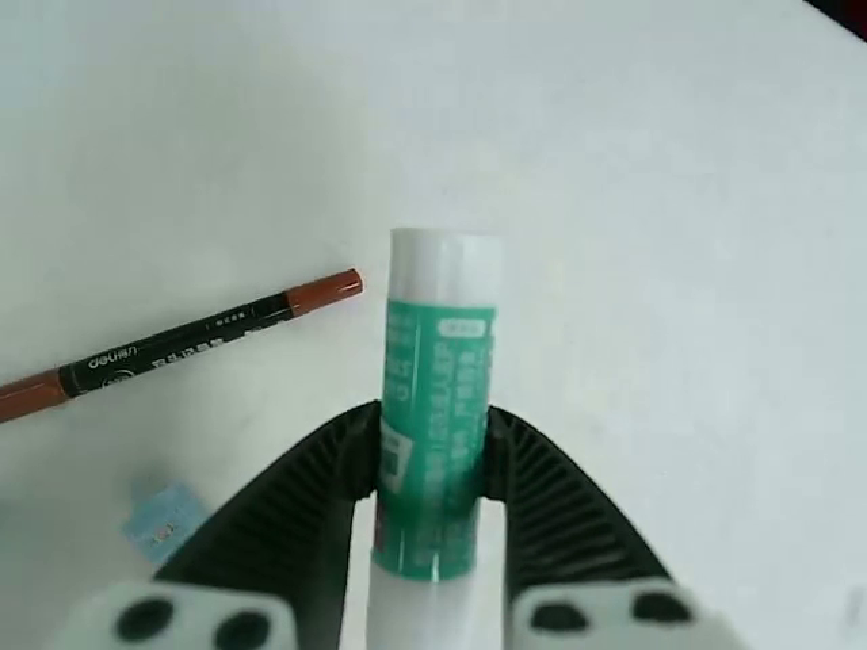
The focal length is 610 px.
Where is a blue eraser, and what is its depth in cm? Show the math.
Position in the image: (172, 513)
Endpoints: (137, 547), (192, 492)
Apparent size = sqrt((192 - 137)**2 + (547 - 492)**2) = 78 px
Real size ~ 2.5 cm
Depth = focal length * real size / apparent size = 610 * 2.5 / 78 = 19.6 cm
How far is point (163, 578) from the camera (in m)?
0.08
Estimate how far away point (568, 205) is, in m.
0.23
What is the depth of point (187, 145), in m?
0.21
